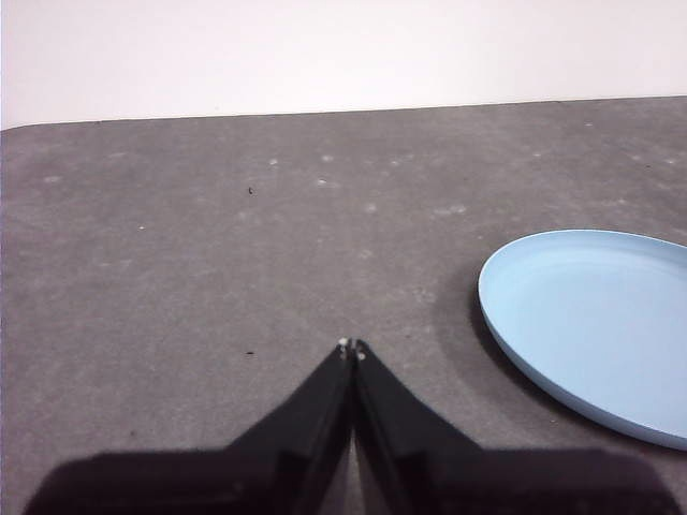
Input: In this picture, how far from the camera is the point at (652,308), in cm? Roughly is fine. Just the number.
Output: 34
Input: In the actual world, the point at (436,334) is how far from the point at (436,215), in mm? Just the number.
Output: 175
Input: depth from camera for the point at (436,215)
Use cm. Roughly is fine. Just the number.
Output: 47
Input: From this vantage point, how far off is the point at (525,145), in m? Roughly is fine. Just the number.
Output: 0.64
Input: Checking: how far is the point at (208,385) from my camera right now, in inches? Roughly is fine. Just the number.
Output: 11
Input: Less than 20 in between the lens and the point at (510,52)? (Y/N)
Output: N
